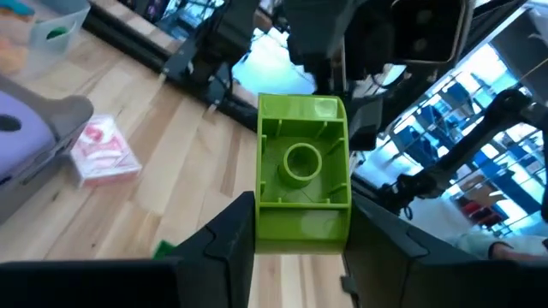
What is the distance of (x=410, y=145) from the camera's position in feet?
15.065

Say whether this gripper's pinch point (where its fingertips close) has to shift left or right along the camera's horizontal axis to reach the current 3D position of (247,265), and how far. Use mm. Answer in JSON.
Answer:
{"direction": "left", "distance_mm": 18}

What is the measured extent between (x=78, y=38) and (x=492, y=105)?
2.623 feet

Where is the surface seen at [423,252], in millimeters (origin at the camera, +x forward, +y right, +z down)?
(61, 33, 21)

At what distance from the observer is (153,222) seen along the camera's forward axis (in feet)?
1.034

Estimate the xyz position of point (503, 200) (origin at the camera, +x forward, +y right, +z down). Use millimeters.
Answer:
(4475, 3710, 718)

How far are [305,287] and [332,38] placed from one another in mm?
364

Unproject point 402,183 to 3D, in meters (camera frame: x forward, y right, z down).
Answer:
(0.743, 0.339, 0.072)

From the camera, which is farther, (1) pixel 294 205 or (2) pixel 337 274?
(2) pixel 337 274

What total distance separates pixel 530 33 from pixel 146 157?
5825 millimetres

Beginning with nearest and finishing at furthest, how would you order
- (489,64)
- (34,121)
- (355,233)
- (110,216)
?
1. (355,233)
2. (34,121)
3. (110,216)
4. (489,64)

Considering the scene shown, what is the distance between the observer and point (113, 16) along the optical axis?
1.727 ft

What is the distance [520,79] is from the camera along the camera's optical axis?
4298 millimetres

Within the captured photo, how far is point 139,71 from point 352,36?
43.3 centimetres

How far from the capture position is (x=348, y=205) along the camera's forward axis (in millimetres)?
92

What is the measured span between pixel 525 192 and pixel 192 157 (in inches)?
222.76

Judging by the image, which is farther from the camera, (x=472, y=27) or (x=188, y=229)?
(x=472, y=27)

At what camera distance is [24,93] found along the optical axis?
257mm

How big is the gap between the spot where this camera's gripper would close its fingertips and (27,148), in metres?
0.214

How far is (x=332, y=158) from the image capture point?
10.3cm

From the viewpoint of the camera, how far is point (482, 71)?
4399 millimetres

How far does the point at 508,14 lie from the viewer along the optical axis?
1.540 ft

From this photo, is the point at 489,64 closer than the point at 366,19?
No

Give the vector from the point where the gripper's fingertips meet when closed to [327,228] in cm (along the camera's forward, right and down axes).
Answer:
(-1.6, 0.7, 0.5)

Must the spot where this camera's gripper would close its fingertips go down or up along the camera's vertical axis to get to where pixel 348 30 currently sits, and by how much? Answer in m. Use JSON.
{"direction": "up", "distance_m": 0.105}

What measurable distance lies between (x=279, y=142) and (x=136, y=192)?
281mm

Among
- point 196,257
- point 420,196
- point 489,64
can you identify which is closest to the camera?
point 196,257
